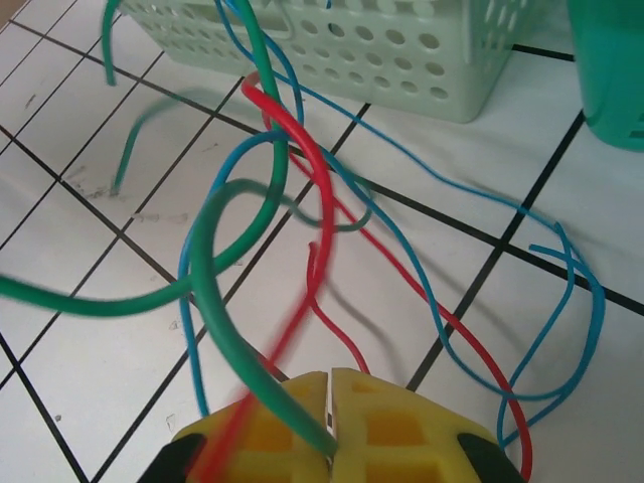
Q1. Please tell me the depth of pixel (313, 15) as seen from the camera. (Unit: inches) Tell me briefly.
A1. From the viewpoint of this photo, pixel (313, 15) is 6.6 in away.

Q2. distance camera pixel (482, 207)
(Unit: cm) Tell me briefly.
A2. From where the picture was taken, pixel (482, 207) is about 17.5 cm away.

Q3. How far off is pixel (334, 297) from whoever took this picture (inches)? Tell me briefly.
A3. In camera coordinates, pixel (334, 297) has a depth of 7.2 in.

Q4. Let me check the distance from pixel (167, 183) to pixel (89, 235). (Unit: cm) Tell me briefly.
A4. A string stretched from pixel (167, 183) to pixel (89, 235) would measure 6.6 cm.

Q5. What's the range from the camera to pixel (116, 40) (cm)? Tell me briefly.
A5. The distance from the camera to pixel (116, 40) is 35.6 cm.

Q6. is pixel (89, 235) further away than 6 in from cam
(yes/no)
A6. Yes.

